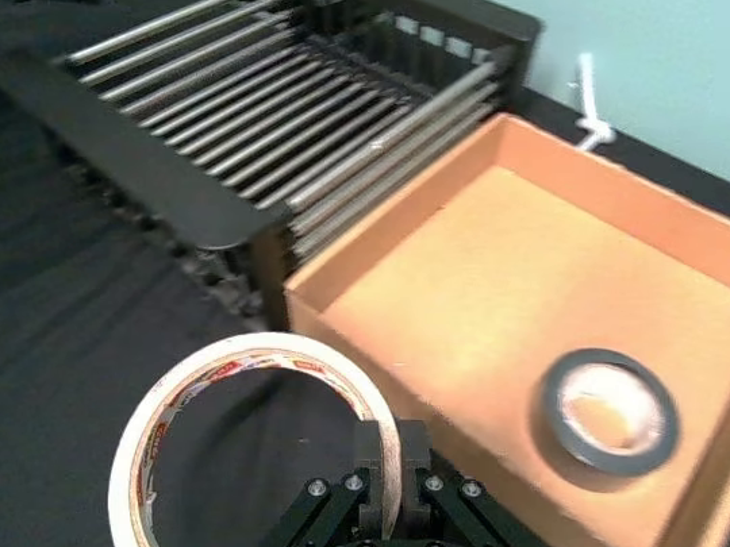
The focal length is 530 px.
Is the spot at (x=564, y=526) located more distant from the camera compared to the spot at (x=631, y=20)? Nope.
How far back from the lens is the spot at (x=603, y=35)? I need it in meters. Around 0.386 metres.
Length of the straight line joining the spot at (x=56, y=261) and the spot at (x=564, y=526)? I need it in meters. Around 0.305 metres.
